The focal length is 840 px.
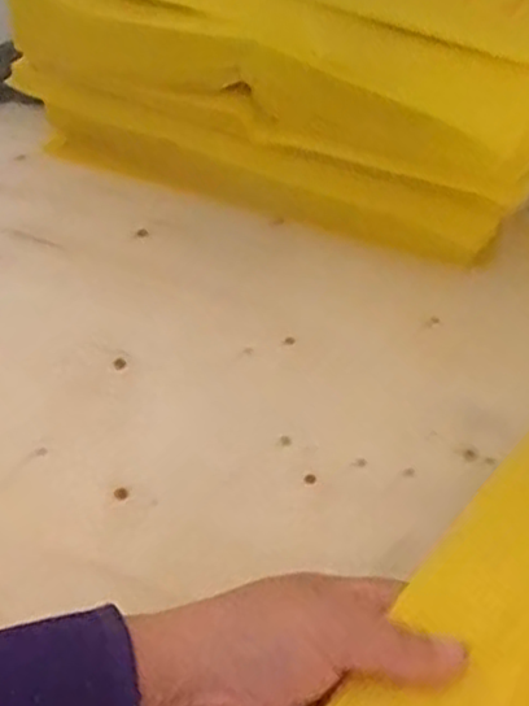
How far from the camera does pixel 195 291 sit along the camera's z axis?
58.6 centimetres

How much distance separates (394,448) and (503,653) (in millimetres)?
195

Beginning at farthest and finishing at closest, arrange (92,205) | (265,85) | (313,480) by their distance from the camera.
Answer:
(92,205) → (265,85) → (313,480)

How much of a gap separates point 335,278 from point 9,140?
30.5cm

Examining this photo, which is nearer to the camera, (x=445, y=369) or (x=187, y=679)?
(x=187, y=679)

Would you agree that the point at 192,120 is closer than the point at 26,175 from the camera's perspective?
Yes

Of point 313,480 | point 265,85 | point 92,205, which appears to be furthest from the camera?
point 92,205

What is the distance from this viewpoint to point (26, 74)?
0.632 m

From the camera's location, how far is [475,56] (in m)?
0.553

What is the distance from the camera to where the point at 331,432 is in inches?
20.29

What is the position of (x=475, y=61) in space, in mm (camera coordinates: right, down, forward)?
(142, -196, 556)

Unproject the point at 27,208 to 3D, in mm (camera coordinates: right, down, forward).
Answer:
(-182, -111, 636)

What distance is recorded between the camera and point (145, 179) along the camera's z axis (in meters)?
0.645

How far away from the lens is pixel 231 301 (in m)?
0.584

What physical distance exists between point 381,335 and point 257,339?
84 mm

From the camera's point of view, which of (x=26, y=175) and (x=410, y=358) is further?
(x=26, y=175)

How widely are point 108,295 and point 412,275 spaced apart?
8.62 inches

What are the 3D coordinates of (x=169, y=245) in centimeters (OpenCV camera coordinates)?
(-7.0, -7.9, 61.4)

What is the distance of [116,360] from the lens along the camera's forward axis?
1.765 feet

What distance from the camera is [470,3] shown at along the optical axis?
572mm

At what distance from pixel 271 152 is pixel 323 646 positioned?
1.230 ft

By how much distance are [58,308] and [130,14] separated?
0.197m

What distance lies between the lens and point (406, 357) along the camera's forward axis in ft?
1.834
